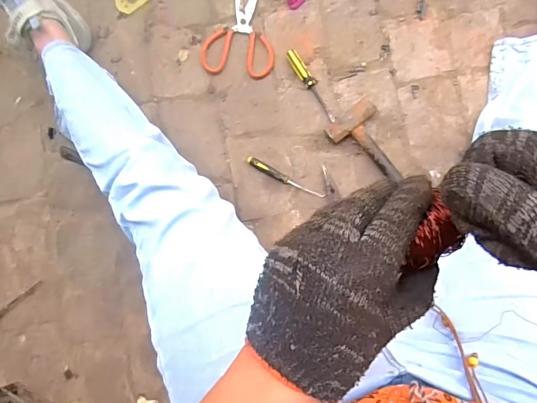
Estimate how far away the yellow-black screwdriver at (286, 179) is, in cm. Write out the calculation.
Edges: (247, 158), (322, 198)
Physical size across the view: about 16.2 cm
Size in the image = sqrt((322 - 247)^2 + (198 - 158)^2) = 85 px
Focal length: about 410 px
Depth = focal length * physical size / size in the image = 410 * 16.2 / 85 = 78.1 cm
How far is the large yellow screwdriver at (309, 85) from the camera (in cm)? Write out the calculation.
Edges: (287, 50), (334, 119)
Physical size across the view: about 16.3 cm
Size in the image = sqrt((334 - 287)^2 + (119 - 50)^2) = 83 px
Depth = focal length * physical size / size in the image = 410 * 16.3 / 83 = 80.5 cm
